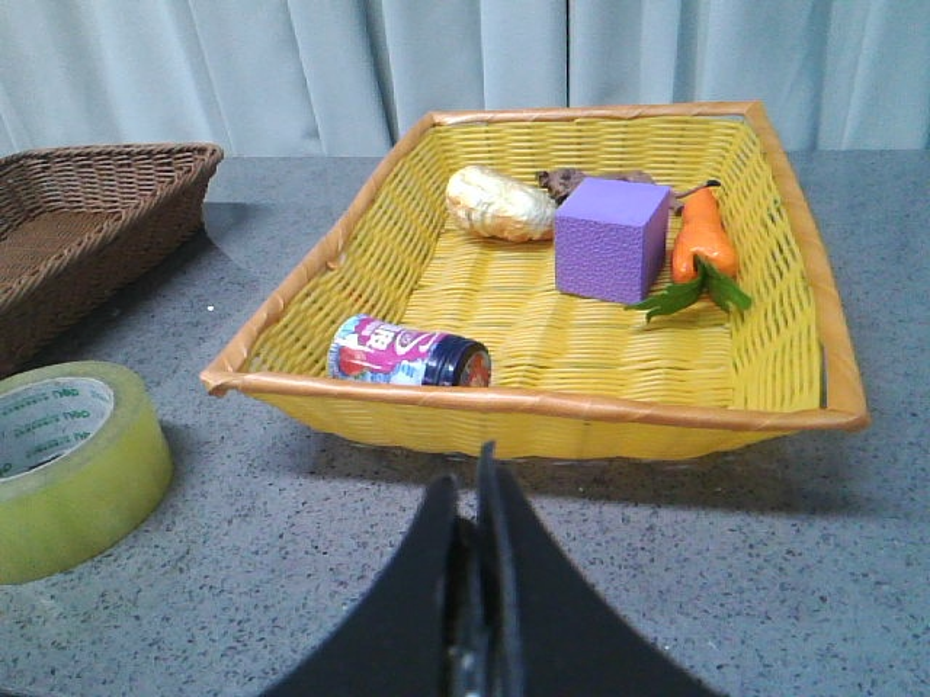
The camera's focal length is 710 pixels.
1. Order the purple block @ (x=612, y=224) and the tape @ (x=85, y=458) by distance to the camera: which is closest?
The tape
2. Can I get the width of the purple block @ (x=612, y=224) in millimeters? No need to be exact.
74 millimeters
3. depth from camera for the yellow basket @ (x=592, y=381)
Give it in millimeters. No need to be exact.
409 millimeters
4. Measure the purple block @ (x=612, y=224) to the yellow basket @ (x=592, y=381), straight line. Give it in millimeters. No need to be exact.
102 millimeters
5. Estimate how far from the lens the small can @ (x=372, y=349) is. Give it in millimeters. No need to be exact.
371 millimeters
